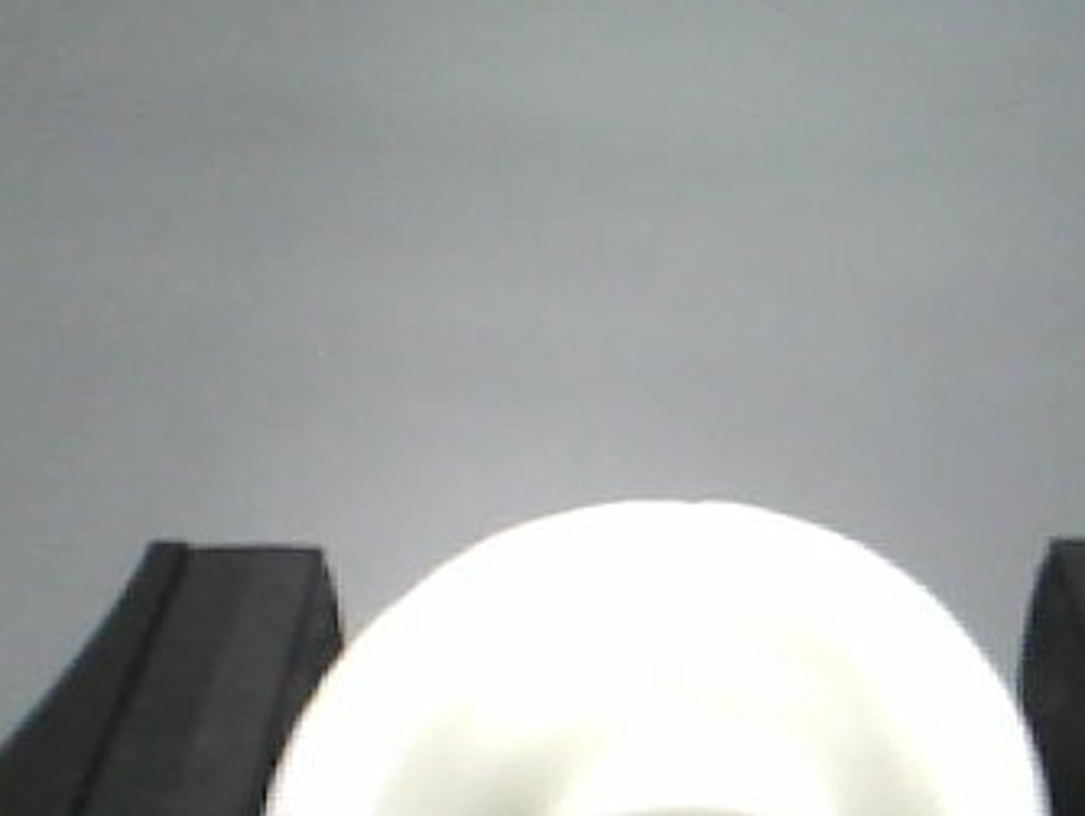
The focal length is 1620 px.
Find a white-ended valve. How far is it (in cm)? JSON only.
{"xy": [670, 778], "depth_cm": 11.9}
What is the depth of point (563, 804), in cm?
11.5
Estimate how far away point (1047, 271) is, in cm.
165.3
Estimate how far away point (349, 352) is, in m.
1.48
